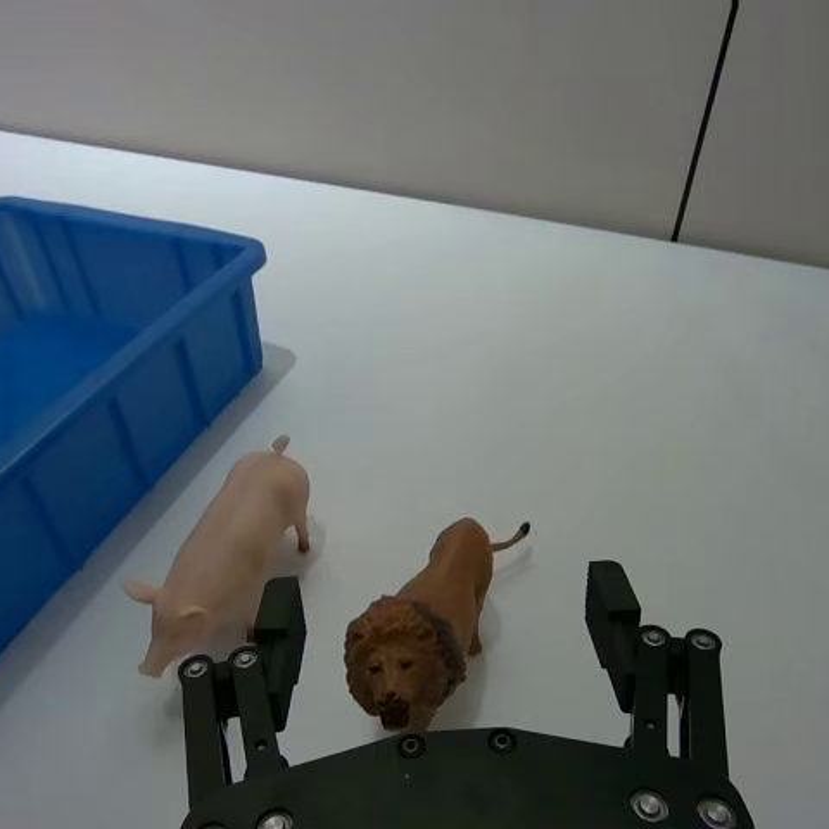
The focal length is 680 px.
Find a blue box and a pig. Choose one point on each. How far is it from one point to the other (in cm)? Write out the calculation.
Blue box: pixel (61, 344), depth ≈ 39.0 cm
Pig: pixel (211, 591), depth ≈ 22.0 cm
Offset across the image ≈ 17.2 cm
Depth offset = 39.0 - 22.0 = 17.0 cm
Straight-line distance = √(offset across the image² + depth offset²) = √(17.2² + 17.0²) = 24.2 cm
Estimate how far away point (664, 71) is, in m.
0.439
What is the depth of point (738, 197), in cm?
46.7
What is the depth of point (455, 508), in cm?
30.4
